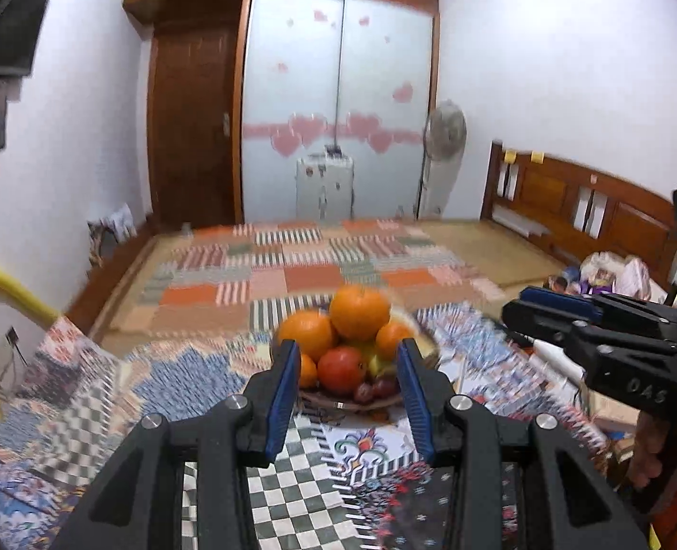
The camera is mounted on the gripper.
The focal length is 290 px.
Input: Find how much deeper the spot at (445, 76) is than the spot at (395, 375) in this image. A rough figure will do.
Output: It's 155cm farther away.
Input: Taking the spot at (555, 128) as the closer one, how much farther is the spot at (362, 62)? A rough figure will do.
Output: Looks like 72cm.
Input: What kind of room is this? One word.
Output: Bedroom
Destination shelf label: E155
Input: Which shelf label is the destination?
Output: The destination shelf label is E155.
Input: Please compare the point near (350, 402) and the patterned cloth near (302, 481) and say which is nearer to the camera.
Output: Pretty sure it's the patterned cloth.
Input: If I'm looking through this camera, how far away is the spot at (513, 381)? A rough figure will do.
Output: 30cm.
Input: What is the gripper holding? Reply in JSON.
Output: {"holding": null}
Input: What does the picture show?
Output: A gripper's open jaws face a bowl of fruit on patterned fabric, with a patchwork-covered floor or bed, a wardrobe with heart designs and a fan behind it.
